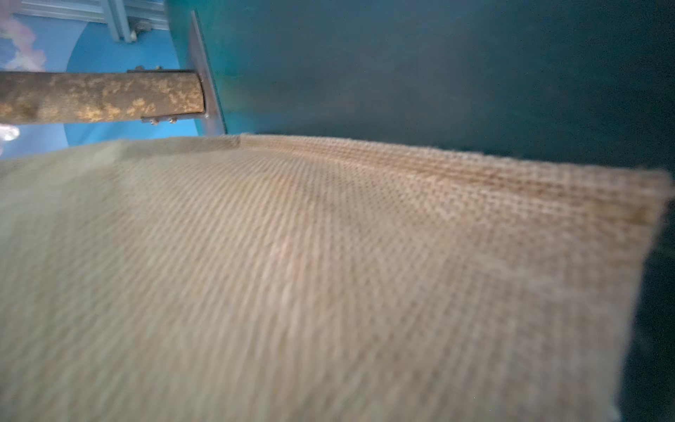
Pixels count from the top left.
Could you tell me how far apart point (134, 90) and point (417, 368) really are? No need to be exact. Answer in a sentence. -> Going straight from point (134, 90) to point (417, 368) covers 378 mm.
Distance from point (342, 15) to point (186, 81)? No need to be exact. Answer in a sentence. -> The vector from point (186, 81) to point (342, 15) has a length of 309 mm.
So is point (342, 15) further from the camera than 200 mm, would you say? (yes/no) -> No
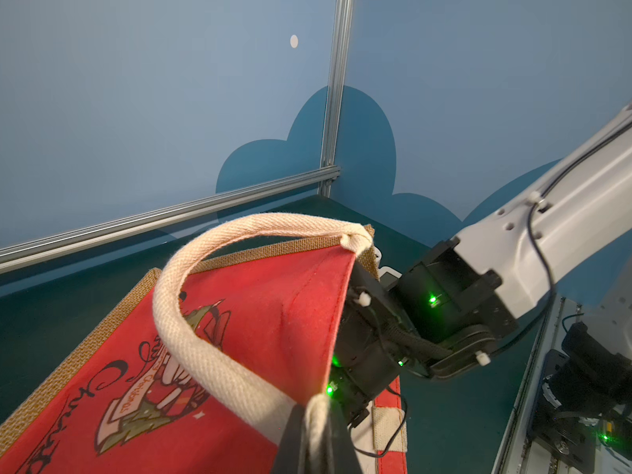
Could you tell me how far apart point (370, 168) and point (236, 139) really are? No need to be exact. Answer in a sentence. -> Going straight from point (370, 168) to point (236, 139) covers 387 mm.
Distance from point (415, 272) to point (558, 41)? No need to be exact. Answer in a sentence. -> The vector from point (558, 41) to point (415, 272) has a length of 576 mm.
So is point (236, 139) further from the camera than 490 mm, would you say? (yes/no) -> Yes
